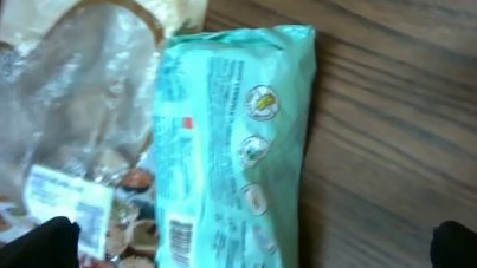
If a box is put right beside the brown PanTree pouch at (92, 65) on its left-hand side in the picture, is it horizontally closer to the teal snack packet at (227, 159) than the brown PanTree pouch at (92, 65) is?
A) yes B) no
B

An arrow drawn on the photo from the brown PanTree pouch at (92, 65) to the teal snack packet at (227, 159) points which way horizontally, right or left?
A) left B) right
B

